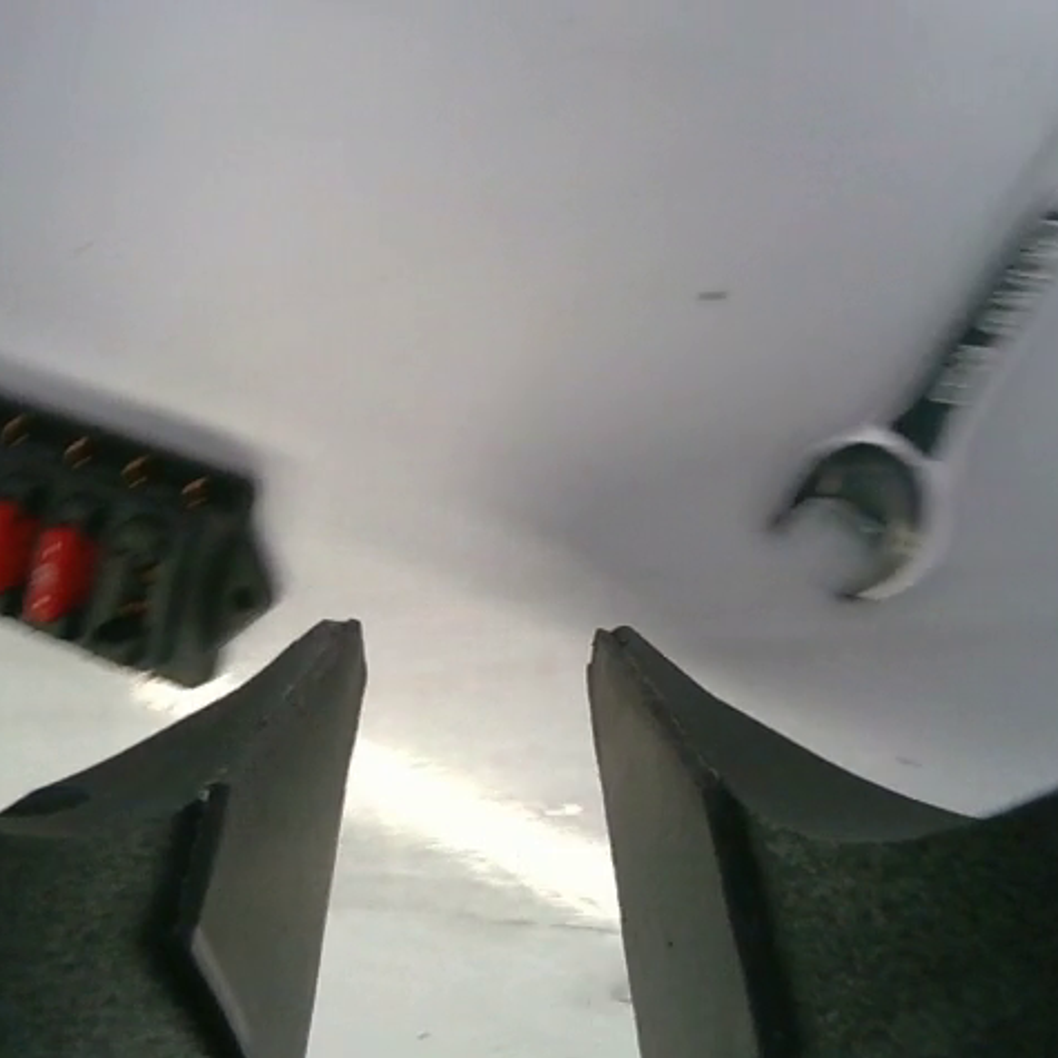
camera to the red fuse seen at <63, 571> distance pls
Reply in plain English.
The red fuse seen at <63, 571> appears at a camera distance of 18.2 centimetres.
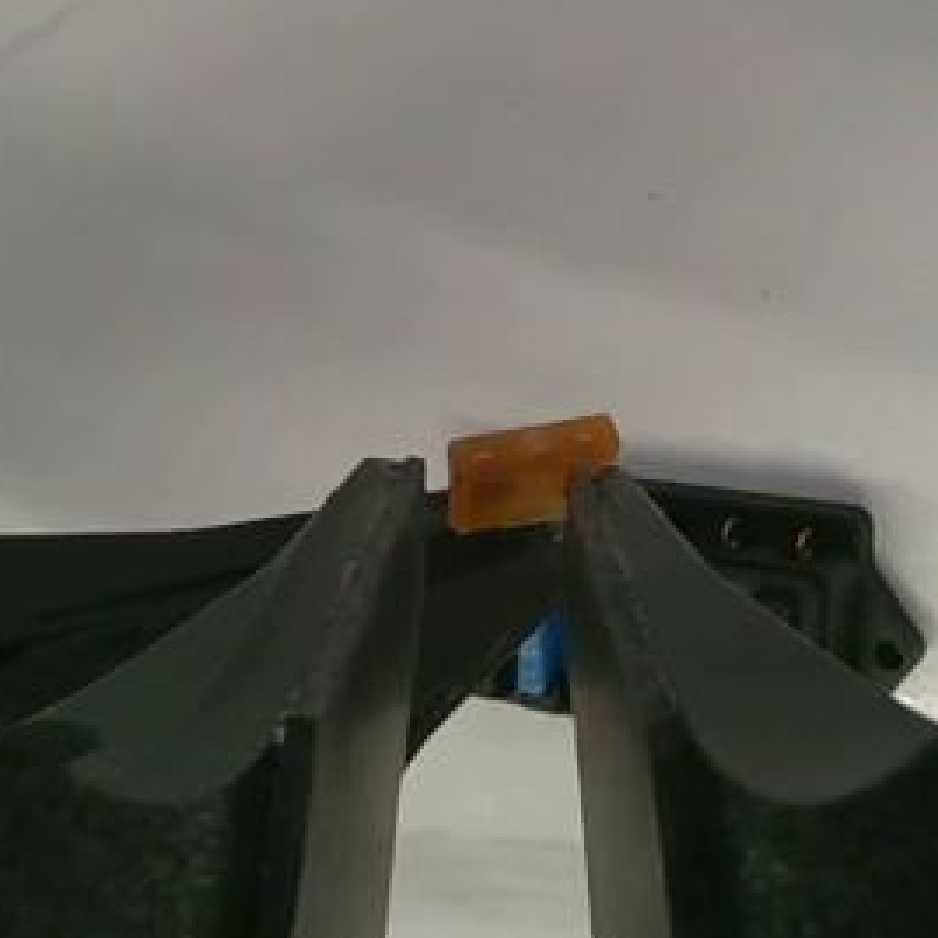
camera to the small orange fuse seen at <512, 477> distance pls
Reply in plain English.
The small orange fuse seen at <512, 477> appears at a camera distance of 15.0 centimetres.
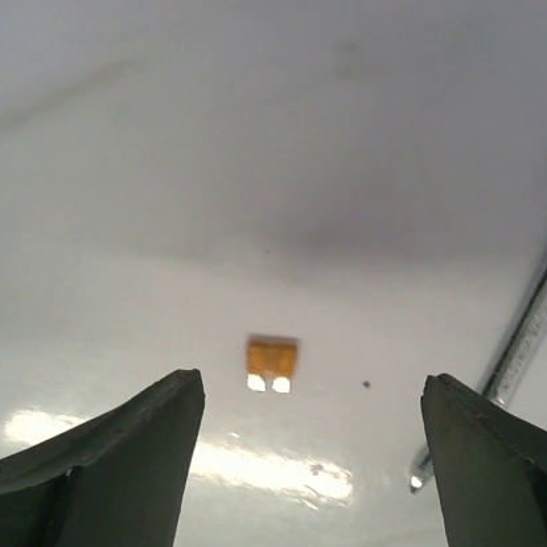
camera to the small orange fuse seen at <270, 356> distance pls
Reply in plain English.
The small orange fuse seen at <270, 356> appears at a camera distance of 19.8 centimetres.
